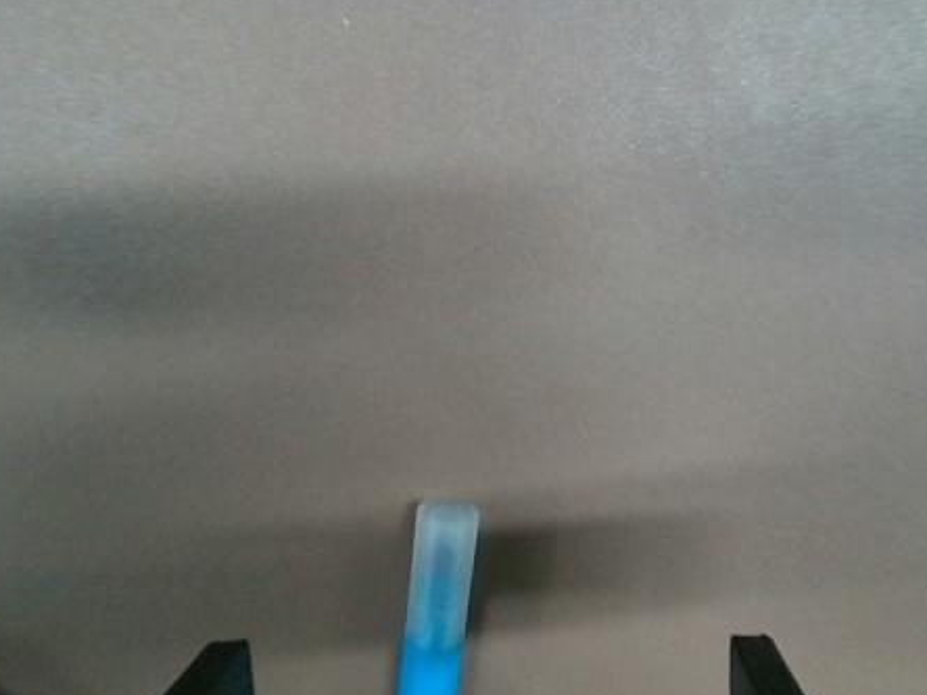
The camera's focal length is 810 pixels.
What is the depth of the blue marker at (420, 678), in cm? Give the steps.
Physical size ~ 1.5 cm
Edges: (398, 676), (459, 683)
Size in pixels = sqrt((459 - 398)**2 + (683 - 676)**2) = 61 px
Depth = focal length * physical size / size in pixels = 810 * 1.5 / 61 = 19.9 cm
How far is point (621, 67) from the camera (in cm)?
17.7
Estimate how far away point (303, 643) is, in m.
0.21
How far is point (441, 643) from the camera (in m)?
0.20
